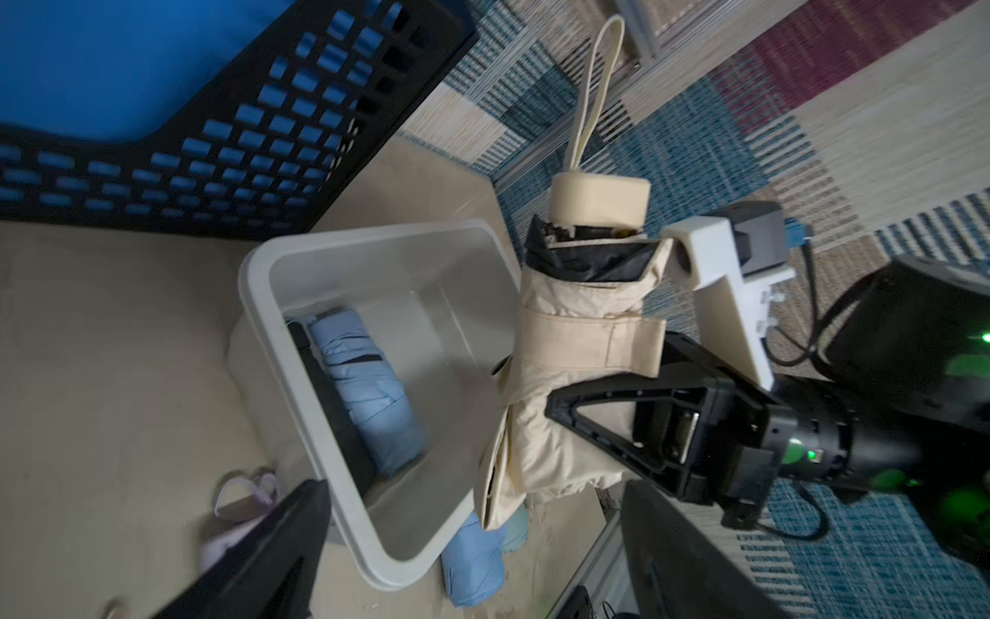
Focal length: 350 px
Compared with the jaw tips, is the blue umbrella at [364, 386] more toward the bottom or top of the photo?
top
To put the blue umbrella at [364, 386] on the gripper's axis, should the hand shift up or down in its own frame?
down
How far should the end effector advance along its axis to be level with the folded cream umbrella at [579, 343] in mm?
approximately 90 millimetres
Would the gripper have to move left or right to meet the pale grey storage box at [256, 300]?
left
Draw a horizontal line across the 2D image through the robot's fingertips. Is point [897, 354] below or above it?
above
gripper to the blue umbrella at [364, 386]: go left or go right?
left
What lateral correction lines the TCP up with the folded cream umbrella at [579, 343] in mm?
right 52 millimetres
